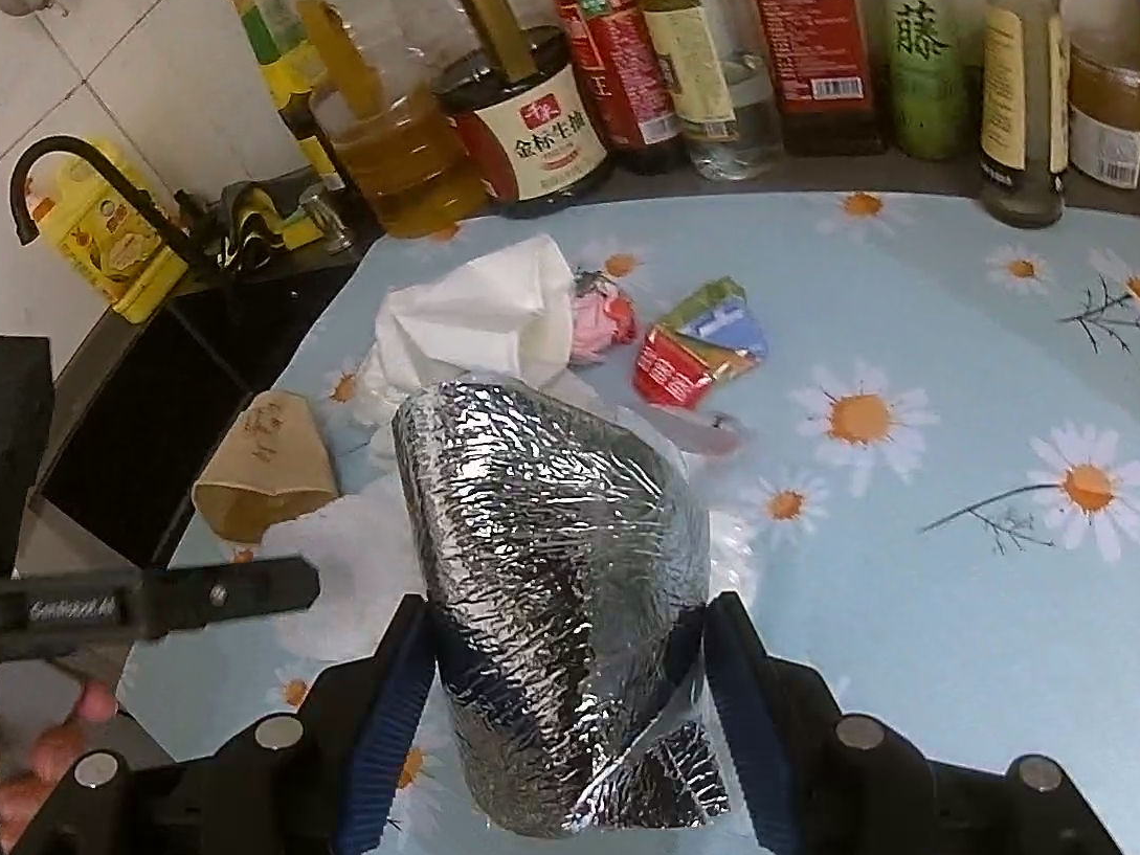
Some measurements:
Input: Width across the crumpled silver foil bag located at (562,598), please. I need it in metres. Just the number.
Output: 0.049
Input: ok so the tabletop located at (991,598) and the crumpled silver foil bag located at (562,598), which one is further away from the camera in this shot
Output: tabletop
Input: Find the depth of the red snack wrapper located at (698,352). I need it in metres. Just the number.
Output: 0.284
